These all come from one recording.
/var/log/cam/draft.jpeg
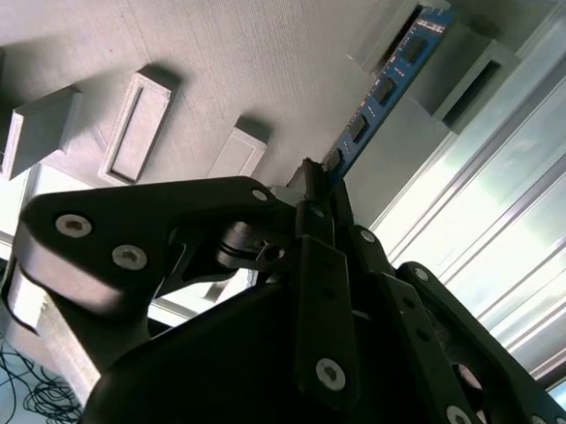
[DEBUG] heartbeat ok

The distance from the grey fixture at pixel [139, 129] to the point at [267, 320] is 131mm.
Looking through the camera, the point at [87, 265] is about 69mm away.
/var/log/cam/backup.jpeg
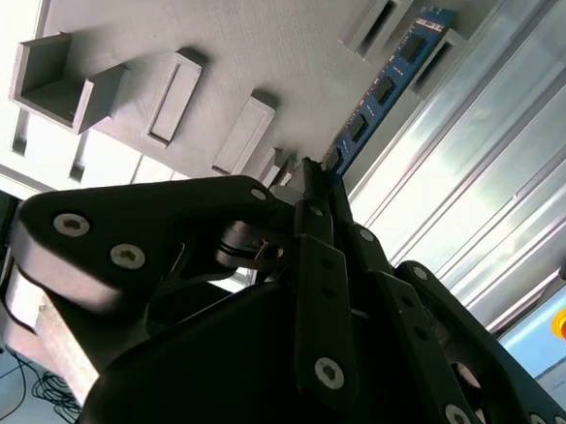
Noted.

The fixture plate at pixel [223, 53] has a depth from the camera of 220mm.
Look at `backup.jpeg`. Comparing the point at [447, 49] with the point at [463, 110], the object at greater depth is the point at [463, 110].
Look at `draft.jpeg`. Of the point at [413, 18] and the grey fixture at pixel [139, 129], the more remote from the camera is the grey fixture at pixel [139, 129].
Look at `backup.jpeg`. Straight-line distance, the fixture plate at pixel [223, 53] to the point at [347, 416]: 206mm.
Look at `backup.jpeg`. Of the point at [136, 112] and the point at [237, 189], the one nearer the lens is the point at [237, 189].
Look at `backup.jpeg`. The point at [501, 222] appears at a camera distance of 275mm.
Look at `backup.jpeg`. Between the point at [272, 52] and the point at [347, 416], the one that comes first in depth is the point at [347, 416].
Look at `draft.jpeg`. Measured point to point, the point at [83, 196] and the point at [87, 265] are 21mm apart.
